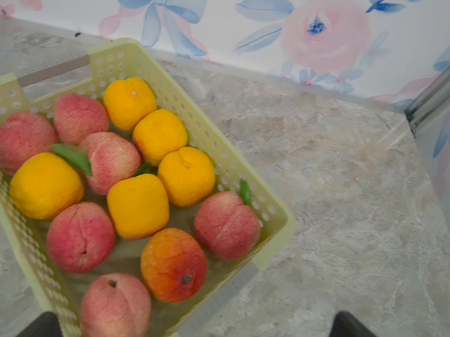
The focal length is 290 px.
**Question:** Is 'go left' good advice for getting the gripper to the peach, judging by the camera view?
**Answer:** yes

**Question:** To blur out the peach for privacy, which half of the image should I blur, right or left?
**Answer:** left

